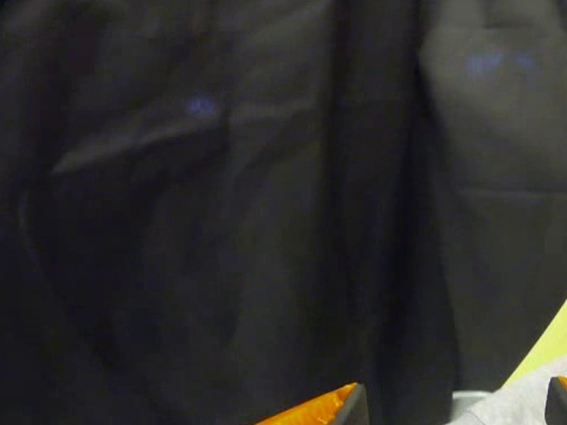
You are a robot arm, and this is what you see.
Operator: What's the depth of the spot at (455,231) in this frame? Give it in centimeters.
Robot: approximately 71.1 centimeters
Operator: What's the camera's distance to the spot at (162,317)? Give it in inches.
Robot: approximately 15.0 inches
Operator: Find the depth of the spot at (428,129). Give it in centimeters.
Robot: approximately 65.8 centimeters
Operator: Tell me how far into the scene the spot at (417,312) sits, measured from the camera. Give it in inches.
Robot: approximately 26.6 inches
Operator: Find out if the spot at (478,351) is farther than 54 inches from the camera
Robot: no
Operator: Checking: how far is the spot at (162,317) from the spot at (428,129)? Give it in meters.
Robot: approximately 0.596 meters
